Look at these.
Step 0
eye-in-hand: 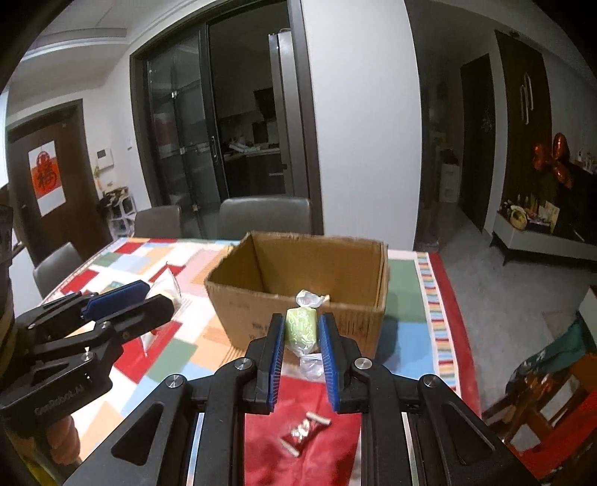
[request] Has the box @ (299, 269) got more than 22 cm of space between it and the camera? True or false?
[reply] True
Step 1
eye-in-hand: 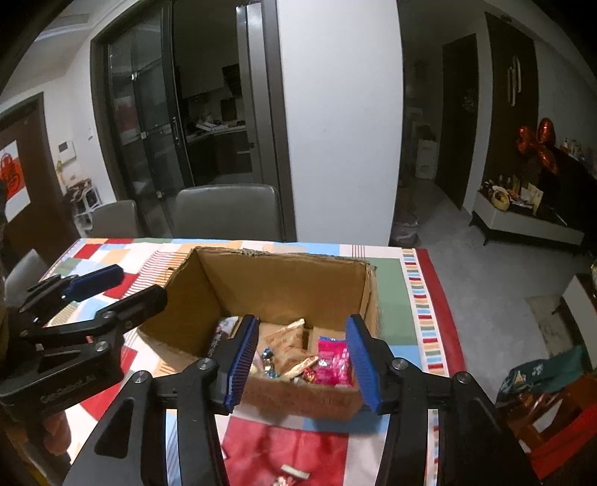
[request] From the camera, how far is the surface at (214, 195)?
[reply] 62.5 cm
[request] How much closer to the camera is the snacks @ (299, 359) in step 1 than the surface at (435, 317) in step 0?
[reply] 9.3 cm
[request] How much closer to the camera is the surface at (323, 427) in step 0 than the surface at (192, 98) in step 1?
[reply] 248.0 cm
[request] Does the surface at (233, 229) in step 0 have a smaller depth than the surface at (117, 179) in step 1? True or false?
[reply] True
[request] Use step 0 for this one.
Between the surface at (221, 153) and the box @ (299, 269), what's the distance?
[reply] 146.1 cm
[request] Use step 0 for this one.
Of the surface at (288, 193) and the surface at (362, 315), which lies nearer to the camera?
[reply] The surface at (362, 315)
